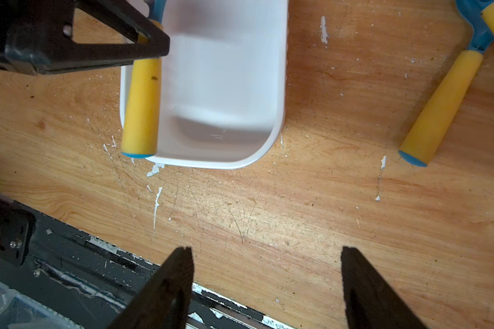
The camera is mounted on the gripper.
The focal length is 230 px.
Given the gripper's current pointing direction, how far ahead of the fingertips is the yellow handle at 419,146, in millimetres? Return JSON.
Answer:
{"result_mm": 114}
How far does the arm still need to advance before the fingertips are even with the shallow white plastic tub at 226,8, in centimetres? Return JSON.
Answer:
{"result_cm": 24.1}
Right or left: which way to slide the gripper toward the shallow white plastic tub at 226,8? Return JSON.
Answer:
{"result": "left"}
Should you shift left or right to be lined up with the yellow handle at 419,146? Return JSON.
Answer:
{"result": "right"}
